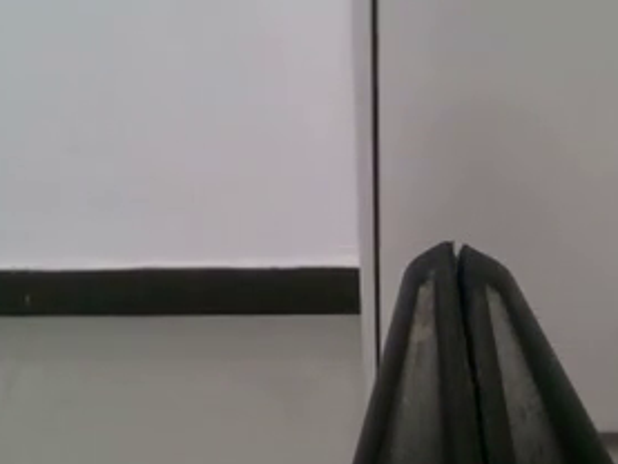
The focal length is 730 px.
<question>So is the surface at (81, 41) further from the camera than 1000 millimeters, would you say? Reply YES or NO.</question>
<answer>NO</answer>
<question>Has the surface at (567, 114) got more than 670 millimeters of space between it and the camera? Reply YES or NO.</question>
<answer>NO</answer>
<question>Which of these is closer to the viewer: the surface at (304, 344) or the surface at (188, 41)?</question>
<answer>The surface at (188, 41)</answer>
